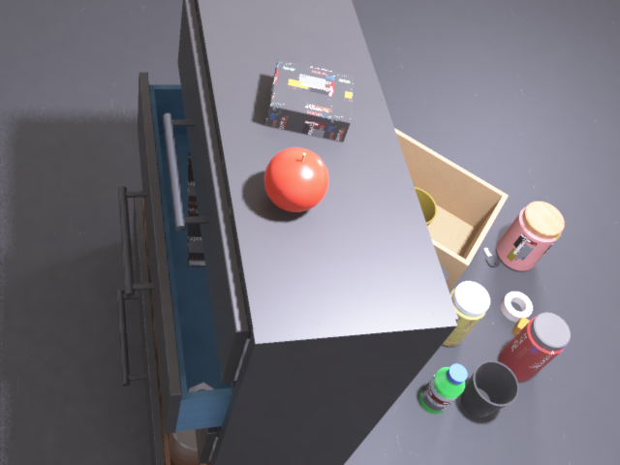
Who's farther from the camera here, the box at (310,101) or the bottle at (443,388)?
The bottle
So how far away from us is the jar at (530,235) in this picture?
4.5ft
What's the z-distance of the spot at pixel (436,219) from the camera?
4.8ft
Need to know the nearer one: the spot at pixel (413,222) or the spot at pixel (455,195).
The spot at pixel (413,222)
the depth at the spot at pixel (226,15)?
2.8ft
